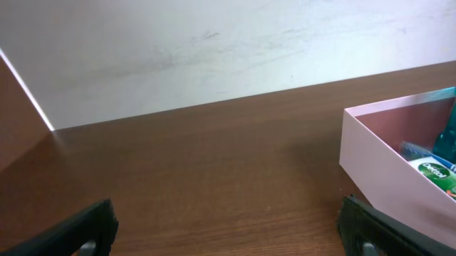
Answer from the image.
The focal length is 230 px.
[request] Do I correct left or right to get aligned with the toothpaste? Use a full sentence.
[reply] For alignment with the toothpaste, the direction of travel is right.
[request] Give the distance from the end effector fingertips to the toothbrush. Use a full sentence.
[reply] The distance from the fingertips to the toothbrush is 341mm.
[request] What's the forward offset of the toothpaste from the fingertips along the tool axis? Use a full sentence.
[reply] For the fingertips to be even with the toothpaste, the arm must advance 138mm.
